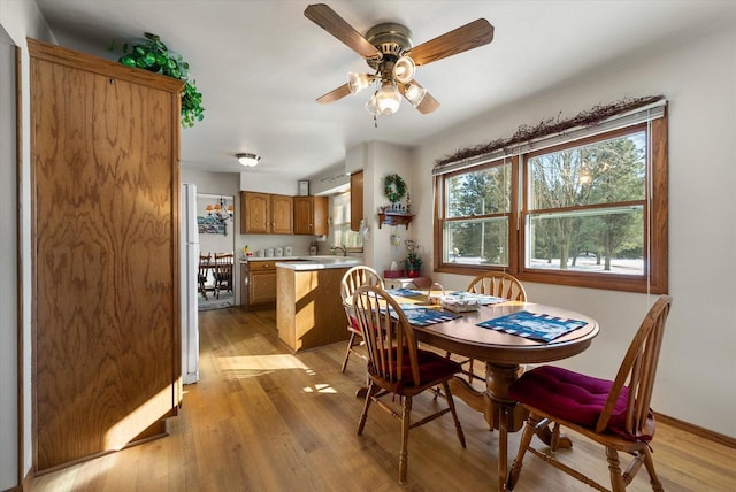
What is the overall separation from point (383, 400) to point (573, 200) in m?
2.21

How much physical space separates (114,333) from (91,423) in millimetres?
472

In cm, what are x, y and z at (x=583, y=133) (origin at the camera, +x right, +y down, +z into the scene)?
(164, -86, 225)

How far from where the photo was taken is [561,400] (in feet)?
4.00

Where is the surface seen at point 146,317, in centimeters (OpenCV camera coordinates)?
(-128, 42, 170)

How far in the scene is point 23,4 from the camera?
4.56 feet

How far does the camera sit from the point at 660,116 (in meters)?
1.90

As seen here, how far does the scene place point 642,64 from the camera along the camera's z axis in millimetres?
1993

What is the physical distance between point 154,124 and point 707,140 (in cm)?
327

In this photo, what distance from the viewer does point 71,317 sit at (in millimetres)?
1518

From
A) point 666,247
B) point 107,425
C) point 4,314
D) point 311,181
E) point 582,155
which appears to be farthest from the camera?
point 311,181

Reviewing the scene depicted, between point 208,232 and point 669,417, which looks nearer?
point 669,417

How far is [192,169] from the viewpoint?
16.5 feet

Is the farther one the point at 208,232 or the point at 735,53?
the point at 208,232

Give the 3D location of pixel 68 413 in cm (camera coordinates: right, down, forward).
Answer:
(-154, 86, 151)

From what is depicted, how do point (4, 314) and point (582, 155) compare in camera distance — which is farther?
point (582, 155)

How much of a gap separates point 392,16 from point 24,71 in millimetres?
1815

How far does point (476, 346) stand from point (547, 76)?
217 cm

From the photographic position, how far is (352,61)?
2.04 m

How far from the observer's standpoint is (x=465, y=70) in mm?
2152

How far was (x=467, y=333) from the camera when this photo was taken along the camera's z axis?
133 centimetres

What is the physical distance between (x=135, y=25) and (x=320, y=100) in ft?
3.61

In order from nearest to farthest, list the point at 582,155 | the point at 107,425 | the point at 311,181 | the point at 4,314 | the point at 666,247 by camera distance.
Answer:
the point at 4,314 < the point at 107,425 < the point at 666,247 < the point at 582,155 < the point at 311,181
